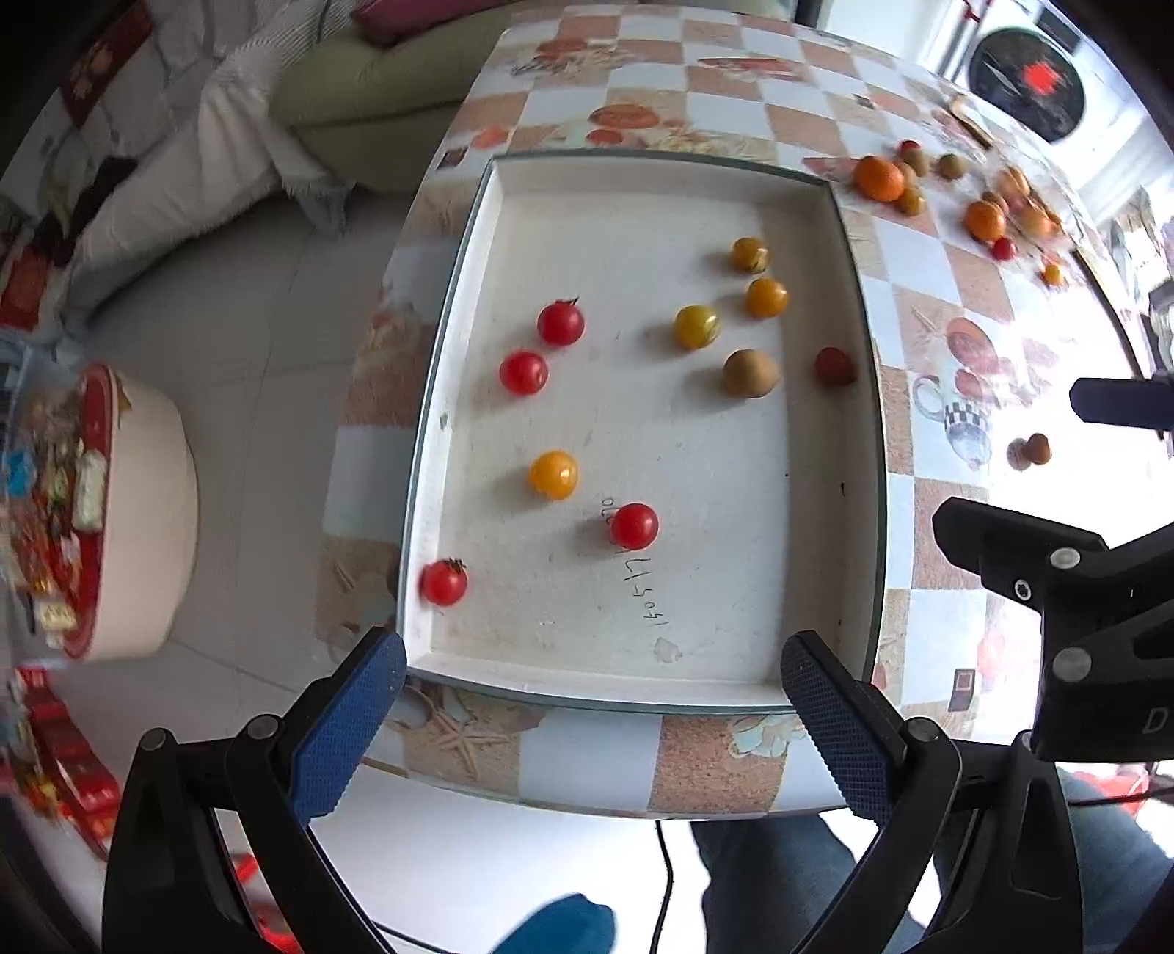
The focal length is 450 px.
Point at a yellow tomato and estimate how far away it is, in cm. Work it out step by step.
Pixel: (556, 472)
Edge pixels: (533, 461), (576, 486)
Size in pixels = √((576 - 533)² + (486 - 461)²) = 50 px
Actual size ≈ 2.1 cm
Depth = focal length × actual size / size in pixels = 450 × 2.1 / 50 = 18.9 cm
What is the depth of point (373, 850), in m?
0.72
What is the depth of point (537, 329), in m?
0.21
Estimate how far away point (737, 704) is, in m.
0.17
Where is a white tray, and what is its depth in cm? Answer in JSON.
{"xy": [768, 492], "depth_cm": 20.4}
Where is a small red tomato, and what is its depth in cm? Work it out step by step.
Pixel: (633, 525)
Edge pixels: (610, 526), (658, 526)
Size in pixels = 658 - 610 = 48 px
Actual size ≈ 2.0 cm
Depth = focal length × actual size / size in pixels = 450 × 2.0 / 48 = 18.8 cm
